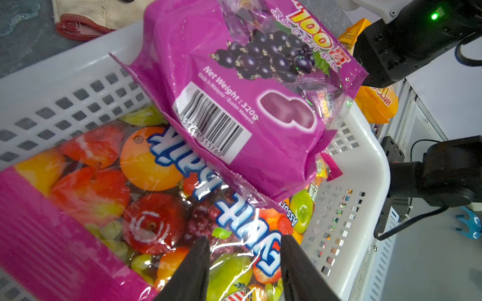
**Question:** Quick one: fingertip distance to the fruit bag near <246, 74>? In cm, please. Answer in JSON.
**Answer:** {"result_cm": 9.5}

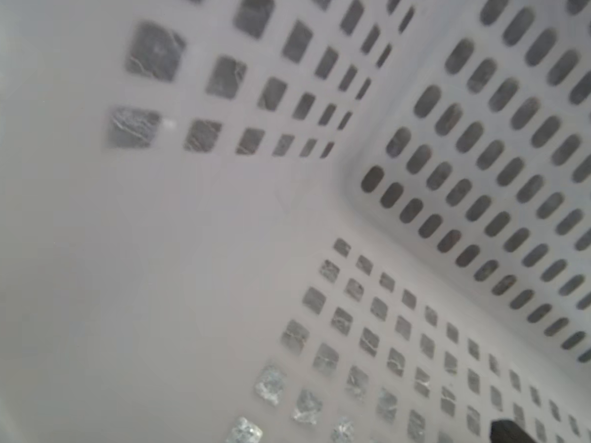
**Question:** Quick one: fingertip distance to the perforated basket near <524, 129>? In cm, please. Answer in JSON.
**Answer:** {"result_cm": 13.1}

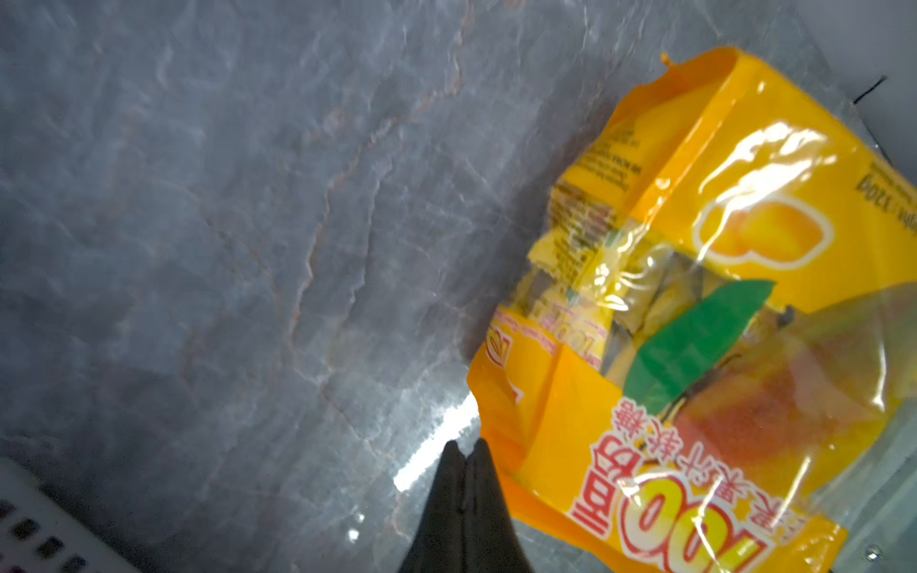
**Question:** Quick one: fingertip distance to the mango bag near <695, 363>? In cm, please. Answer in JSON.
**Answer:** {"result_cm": 7.9}

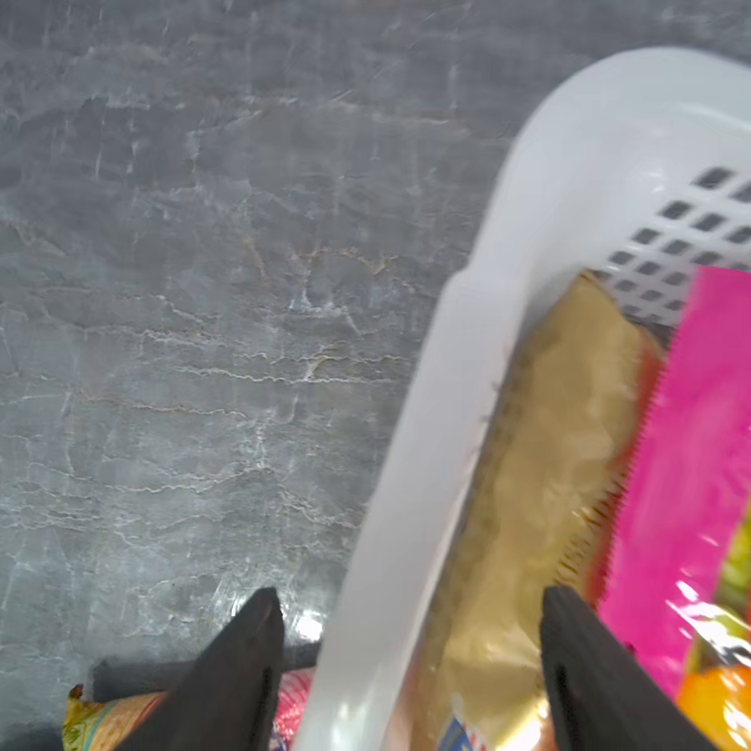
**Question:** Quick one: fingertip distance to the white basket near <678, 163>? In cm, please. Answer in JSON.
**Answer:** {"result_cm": 12.3}

